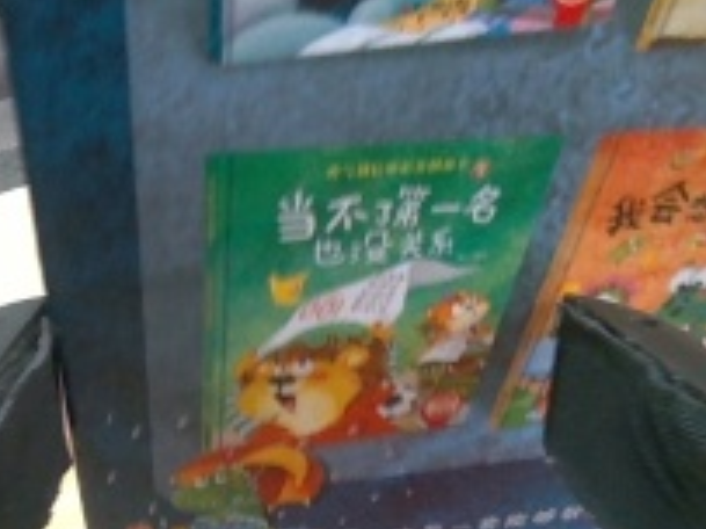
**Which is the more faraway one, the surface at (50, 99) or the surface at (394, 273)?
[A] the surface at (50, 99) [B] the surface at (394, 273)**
B

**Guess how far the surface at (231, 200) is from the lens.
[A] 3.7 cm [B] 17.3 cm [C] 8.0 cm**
C

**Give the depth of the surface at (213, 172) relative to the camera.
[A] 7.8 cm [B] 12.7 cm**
A

